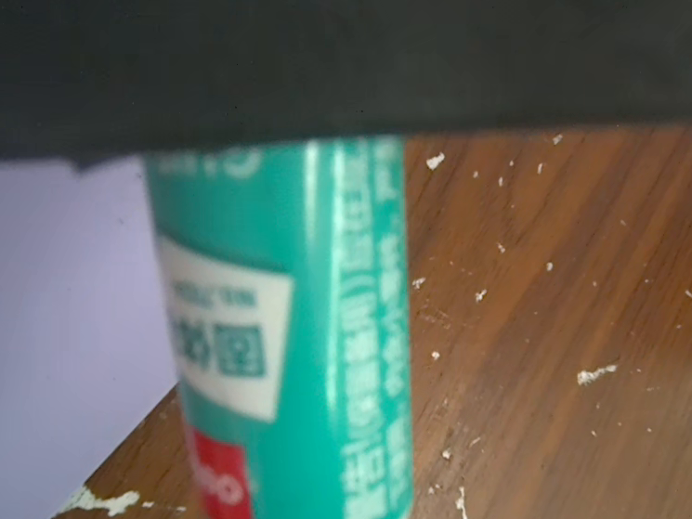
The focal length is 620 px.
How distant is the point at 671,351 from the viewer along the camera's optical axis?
0.754 ft

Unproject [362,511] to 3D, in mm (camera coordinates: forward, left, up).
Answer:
(60, -2, -24)

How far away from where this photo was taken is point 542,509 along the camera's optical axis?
20.1 cm

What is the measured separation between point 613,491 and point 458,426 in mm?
67

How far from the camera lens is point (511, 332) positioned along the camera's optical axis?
210 mm

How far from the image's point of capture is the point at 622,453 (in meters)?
0.215

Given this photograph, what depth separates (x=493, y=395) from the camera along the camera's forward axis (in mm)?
203

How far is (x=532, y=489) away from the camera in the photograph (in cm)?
20.1

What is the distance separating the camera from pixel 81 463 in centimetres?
16.2

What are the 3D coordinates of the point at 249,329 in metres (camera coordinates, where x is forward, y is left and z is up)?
(0.054, 0.008, -0.006)

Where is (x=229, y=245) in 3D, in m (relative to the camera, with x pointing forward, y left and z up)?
(0.053, 0.009, 0.001)

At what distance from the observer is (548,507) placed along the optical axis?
20.1 cm

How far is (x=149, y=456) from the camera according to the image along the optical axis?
0.168m
